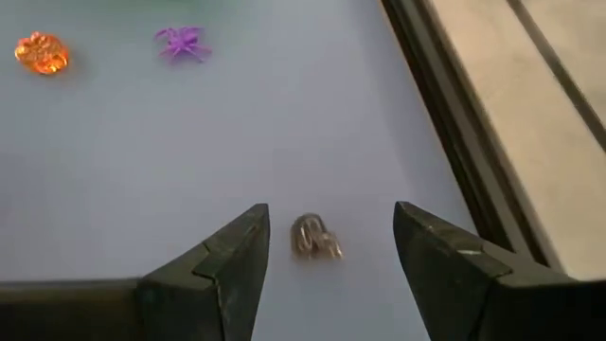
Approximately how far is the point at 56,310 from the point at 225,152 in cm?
13.7

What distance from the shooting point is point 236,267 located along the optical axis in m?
0.069

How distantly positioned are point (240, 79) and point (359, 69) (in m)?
0.076

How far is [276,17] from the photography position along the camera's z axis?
21.2 cm

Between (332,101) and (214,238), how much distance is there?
0.431 feet

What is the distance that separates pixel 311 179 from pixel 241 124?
0.170 feet

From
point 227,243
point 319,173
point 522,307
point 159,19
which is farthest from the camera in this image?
point 159,19

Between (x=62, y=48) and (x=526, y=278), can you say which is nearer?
(x=526, y=278)

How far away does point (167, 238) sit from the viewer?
149 mm

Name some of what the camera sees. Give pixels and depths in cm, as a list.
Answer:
- purple spider (183, 42): 19.5 cm
- table (237, 123): 17.7 cm
- small dark metallic trinket (315, 236): 15.4 cm

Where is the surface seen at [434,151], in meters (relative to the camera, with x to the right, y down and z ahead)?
(0.077, -0.010, 0.179)

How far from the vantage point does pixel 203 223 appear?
6.04 inches

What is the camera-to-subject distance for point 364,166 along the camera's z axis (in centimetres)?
17.2

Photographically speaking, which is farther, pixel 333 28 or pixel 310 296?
pixel 333 28

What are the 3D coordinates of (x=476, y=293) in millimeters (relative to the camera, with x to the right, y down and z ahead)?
(36, 26, 63)

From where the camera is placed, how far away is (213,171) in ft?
0.540

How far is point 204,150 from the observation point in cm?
16.9

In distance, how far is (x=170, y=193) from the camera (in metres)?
0.158
